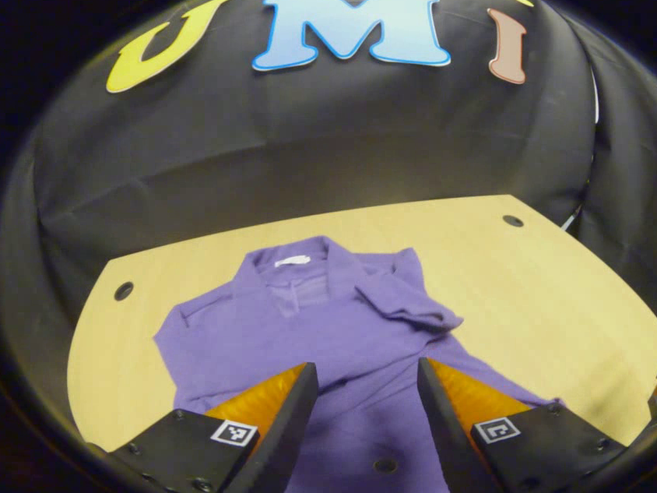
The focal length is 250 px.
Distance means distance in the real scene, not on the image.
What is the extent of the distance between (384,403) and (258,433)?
0.552 ft

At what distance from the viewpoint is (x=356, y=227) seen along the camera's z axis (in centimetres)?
50.4

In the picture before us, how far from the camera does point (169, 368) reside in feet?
0.730

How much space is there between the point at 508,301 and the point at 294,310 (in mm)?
309

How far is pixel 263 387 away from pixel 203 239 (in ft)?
1.625

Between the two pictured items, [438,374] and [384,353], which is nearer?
[438,374]

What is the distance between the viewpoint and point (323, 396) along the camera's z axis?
0.623 ft

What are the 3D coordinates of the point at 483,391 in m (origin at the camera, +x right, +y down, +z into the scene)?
(0.070, 0.078, 0.081)

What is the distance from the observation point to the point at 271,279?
0.370 metres

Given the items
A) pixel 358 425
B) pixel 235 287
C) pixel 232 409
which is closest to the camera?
pixel 232 409

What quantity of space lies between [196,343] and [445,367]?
0.291 metres

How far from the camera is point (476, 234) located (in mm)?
445

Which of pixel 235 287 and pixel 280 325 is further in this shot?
pixel 235 287

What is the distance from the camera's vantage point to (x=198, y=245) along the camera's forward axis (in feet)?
1.637

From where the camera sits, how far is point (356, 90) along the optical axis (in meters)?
0.404

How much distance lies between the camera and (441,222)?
497 millimetres

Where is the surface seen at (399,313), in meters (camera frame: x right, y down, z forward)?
(0.073, 0.079, 0.242)
